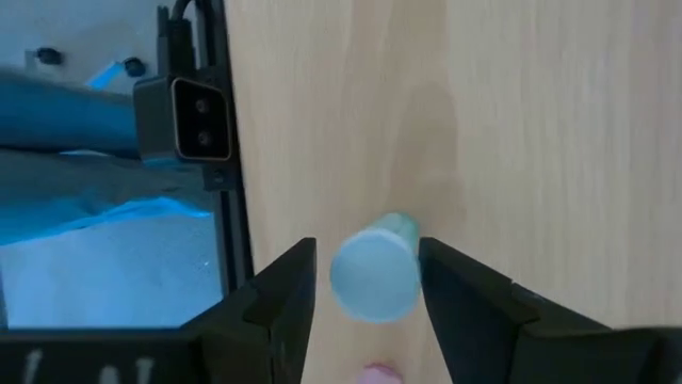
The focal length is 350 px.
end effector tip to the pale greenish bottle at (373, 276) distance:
2 centimeters
